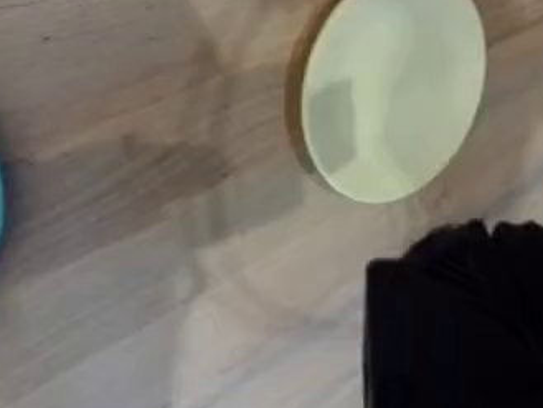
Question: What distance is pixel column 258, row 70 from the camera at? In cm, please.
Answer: 24.8 cm.

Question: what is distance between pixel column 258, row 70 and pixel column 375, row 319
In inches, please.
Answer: 5.4 in.

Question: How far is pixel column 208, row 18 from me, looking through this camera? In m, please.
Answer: 0.230 m.

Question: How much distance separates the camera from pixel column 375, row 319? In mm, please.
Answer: 145 mm.

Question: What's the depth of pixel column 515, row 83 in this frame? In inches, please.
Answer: 13.3 in.

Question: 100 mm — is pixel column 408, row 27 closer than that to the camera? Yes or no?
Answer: No.

